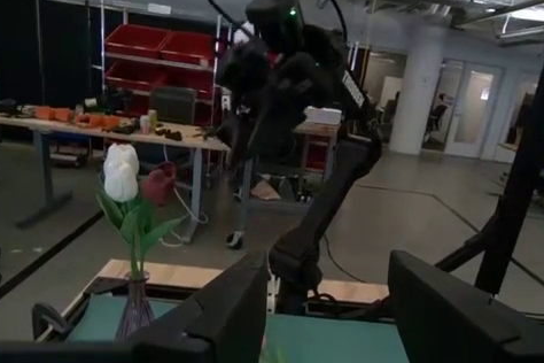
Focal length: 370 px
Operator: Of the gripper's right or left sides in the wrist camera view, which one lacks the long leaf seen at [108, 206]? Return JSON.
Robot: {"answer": "right"}
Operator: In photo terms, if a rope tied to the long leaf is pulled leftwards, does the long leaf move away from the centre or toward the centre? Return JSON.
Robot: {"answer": "away from the centre"}
